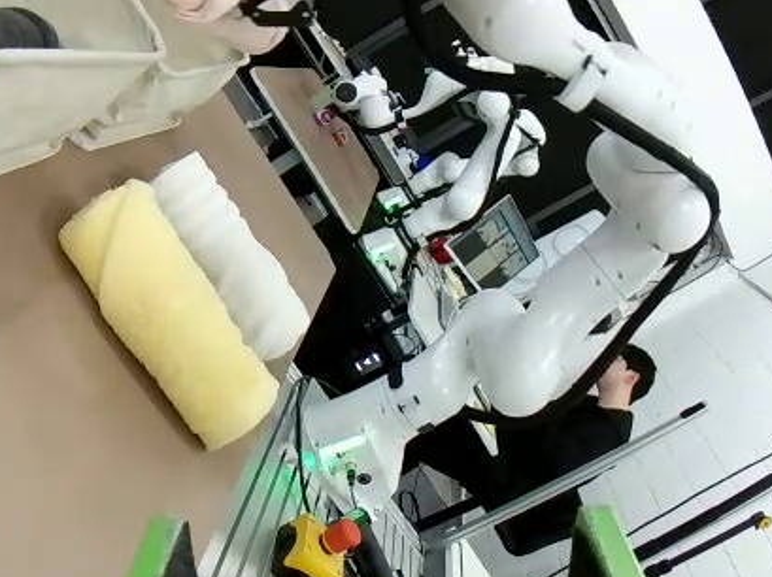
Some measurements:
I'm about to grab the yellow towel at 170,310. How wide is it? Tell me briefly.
Approximately 0.084 m.

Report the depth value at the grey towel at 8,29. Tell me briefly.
Estimated at 0.407 m.

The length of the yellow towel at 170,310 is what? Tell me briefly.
It's 0.213 m long.

